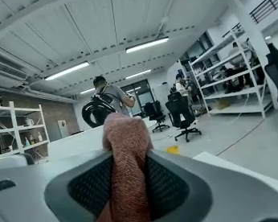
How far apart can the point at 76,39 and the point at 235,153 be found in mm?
3650

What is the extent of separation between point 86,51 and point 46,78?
1.29 metres

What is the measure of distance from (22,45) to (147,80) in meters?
4.41

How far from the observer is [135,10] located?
1.92 m

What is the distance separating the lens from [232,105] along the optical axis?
9.976 ft

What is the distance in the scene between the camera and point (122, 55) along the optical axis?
368.7 centimetres

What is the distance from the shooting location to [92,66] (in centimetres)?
371.0

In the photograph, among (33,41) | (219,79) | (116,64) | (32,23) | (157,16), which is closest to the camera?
(32,23)

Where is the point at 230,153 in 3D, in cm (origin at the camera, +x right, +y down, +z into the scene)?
(140.9, 69.3, 166.5)

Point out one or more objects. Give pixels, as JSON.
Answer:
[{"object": "rust-brown cloth", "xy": [124, 209]}]

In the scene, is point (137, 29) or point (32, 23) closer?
point (32, 23)

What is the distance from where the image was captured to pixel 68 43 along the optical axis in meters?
2.21

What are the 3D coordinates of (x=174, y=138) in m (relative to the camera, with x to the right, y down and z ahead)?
(0.934, 0.736, 3.170)

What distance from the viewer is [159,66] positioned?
493.6cm

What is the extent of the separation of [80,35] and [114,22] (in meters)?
0.79

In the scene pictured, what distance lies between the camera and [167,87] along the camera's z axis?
5.03 meters

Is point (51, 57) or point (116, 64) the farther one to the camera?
point (116, 64)

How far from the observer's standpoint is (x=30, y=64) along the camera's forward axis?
7.432 feet
